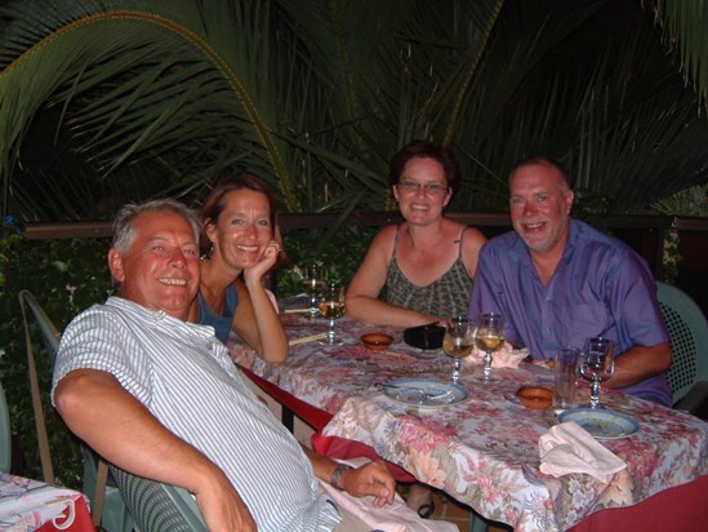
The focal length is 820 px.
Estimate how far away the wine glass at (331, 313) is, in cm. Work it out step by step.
Edges: (332, 280), (331, 345)
Physical size ≈ 25.1 cm
Size in the image = sqrt((332 - 331)^2 + (345 - 280)^2) = 65 px
Distance = focal length * physical size / size in the image = 820 * 25.1 / 65 = 316.6 cm
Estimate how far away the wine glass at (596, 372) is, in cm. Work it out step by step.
Edges: (599, 337), (592, 408)
Physical size ≈ 19.8 cm
Size in the image = sqrt((599 - 592)^2 + (408 - 337)^2) = 71 px
Distance = focal length * physical size / size in the image = 820 * 19.8 / 71 = 228.7 cm
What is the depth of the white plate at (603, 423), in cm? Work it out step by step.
Edges: (558, 415), (637, 430)
Physical size ≈ 21.1 cm
Size in the image = sqrt((637 - 558)^2 + (430 - 415)^2) = 80 px
Distance = focal length * physical size / size in the image = 820 * 21.1 / 80 = 216.3 cm
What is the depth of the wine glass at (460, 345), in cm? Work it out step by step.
Edges: (465, 317), (452, 381)
Physical size ≈ 20.2 cm
Size in the image = sqrt((465 - 452)^2 + (381 - 317)^2) = 65 px
Distance = focal length * physical size / size in the image = 820 * 20.2 / 65 = 254.8 cm
